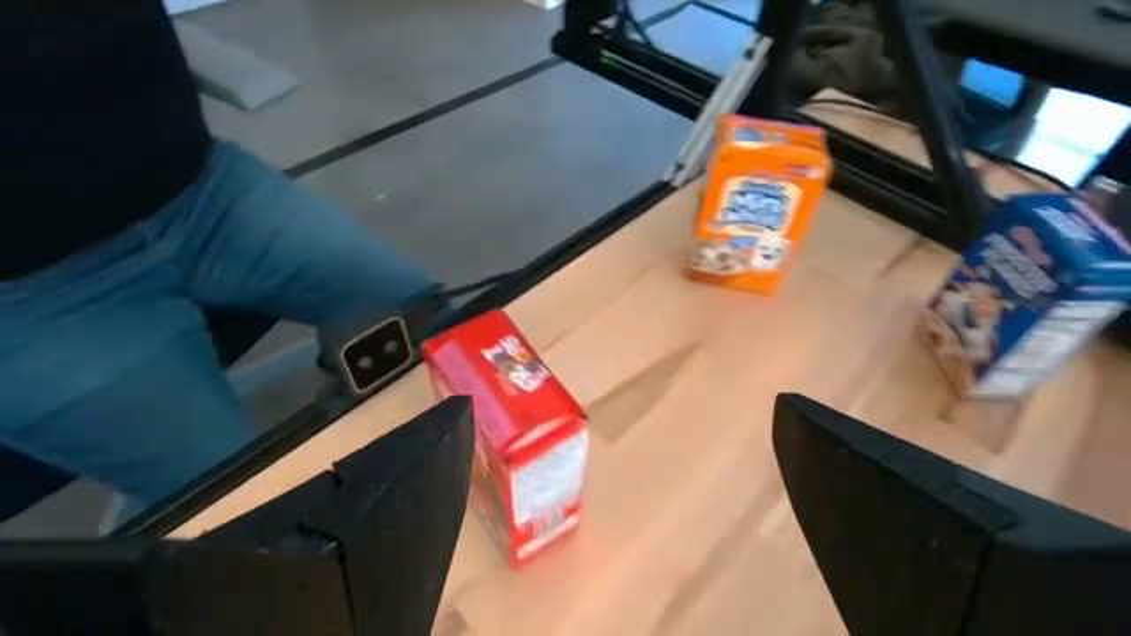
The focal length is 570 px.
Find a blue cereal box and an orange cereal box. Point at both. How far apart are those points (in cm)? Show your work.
Blue cereal box: at (1034, 290), depth ~ 33.4 cm
Orange cereal box: at (771, 165), depth ~ 37.2 cm
Difference in the image plane ~ 16.5 cm
Depth difference = 37.2 - 33.4 = 3.8 cm
Straight-line distance = sqrt(difference in the image plane**2 + depth difference**2) = sqrt(16.5**2 + 3.8**2) = 16.9 cm
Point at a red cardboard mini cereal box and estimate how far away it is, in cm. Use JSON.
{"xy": [485, 364], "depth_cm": 24.1}
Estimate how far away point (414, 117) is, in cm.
210.5
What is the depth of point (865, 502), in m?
0.077
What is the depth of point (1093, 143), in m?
1.043
